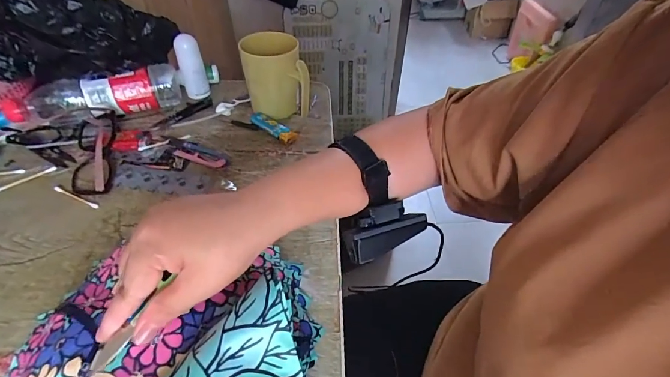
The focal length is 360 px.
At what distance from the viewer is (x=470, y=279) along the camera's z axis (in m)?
0.515

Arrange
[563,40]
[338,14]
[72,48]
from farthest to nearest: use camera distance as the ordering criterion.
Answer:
[563,40]
[338,14]
[72,48]

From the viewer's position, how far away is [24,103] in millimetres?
516

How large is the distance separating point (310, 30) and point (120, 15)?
958 mm

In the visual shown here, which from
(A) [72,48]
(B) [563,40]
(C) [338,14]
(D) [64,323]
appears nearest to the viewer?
(D) [64,323]

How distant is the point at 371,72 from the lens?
58.91 inches

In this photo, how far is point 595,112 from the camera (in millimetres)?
197

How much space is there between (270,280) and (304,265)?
0.450 feet

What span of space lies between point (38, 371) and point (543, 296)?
12.54 inches

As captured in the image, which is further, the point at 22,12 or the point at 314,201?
the point at 22,12

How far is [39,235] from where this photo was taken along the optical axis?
396 millimetres

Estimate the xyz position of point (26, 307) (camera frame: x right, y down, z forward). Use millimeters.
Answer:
(-288, 111, 339)

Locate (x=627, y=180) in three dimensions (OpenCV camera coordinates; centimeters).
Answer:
(14.6, -0.4, 17.5)

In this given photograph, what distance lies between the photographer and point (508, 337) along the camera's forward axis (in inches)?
8.32

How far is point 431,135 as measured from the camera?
30.5 cm

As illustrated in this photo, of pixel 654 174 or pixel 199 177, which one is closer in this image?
pixel 654 174

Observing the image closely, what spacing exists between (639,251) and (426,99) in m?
2.213

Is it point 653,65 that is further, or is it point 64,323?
point 64,323

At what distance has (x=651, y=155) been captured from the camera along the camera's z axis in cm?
16.8

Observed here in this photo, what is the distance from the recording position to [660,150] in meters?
0.165

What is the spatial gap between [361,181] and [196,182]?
0.257m

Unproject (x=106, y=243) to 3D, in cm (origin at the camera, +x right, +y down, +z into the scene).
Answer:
(-24.7, 5.9, 39.1)

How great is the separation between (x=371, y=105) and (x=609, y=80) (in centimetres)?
142.4
